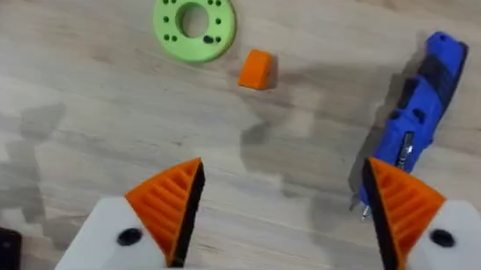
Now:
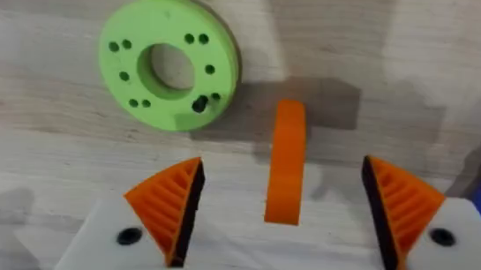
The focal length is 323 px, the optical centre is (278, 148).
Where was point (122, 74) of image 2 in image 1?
[165, 17]
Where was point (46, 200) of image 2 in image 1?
[73, 117]
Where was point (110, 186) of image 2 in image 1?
[127, 109]
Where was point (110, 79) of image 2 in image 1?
[157, 20]
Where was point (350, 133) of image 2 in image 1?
[300, 84]
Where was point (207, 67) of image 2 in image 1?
[217, 19]
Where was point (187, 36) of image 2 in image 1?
[209, 0]
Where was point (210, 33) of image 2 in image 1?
[222, 0]
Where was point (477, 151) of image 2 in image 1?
[383, 107]
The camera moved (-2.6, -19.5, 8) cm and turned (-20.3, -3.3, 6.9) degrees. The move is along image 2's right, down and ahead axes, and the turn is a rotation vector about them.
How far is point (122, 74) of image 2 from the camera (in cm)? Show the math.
Same point in image 1: (165, 17)
Lens distortion: small
Corrected for the turn = (165, 17) rotated by (20.3, 3.3, -6.9) degrees = (136, -122)
Shift in y = -122 - 74 = -196 px
Pixels from centre = -122 - 148 = -270 px
Depth = (focal length * move down - pixels from centre * move ahead) / shift = (323 * (-19.5) - (-270) * 8) / (-196) = (-6298.5 - (-2160)) / (-196) = -4138.5 / (-196) = 21.1 cm
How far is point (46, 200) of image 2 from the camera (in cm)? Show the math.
Same point in image 1: (73, 117)
Lens distortion: small
Corrected for the turn = (73, 117) rotated by (20.3, 3.3, -6.9) degrees = (72, 22)
Shift in y = 22 - 200 = -178 px
Pixels from centre = 22 - 148 = -126 px
Depth = (focal length * move down - pixels from centre * move ahead) / shift = (323 * (-19.5) - (-126) * 8) / (-178) = (-6298.5 - (-1008)) / (-178) = -5290.5 / (-178) = 29.7 cm
